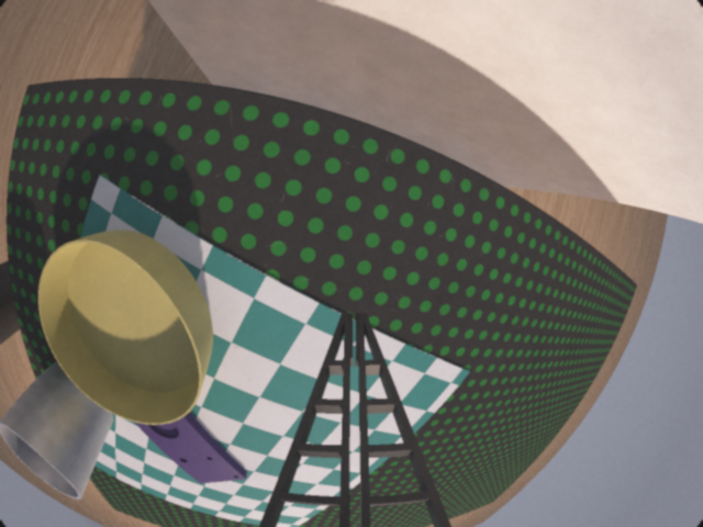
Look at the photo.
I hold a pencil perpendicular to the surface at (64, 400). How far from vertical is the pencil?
88 deg
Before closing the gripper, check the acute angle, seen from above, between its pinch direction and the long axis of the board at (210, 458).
75 deg
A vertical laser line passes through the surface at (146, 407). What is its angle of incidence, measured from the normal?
89 deg
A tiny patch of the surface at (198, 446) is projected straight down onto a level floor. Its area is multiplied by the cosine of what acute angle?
0 deg
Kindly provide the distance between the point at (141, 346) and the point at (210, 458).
0.148 m
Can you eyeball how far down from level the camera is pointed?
69 deg
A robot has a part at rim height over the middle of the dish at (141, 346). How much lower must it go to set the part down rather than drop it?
0.037 m
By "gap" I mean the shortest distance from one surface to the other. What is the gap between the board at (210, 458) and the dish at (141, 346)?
0.009 m
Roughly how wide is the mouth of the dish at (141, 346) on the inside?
0.143 m
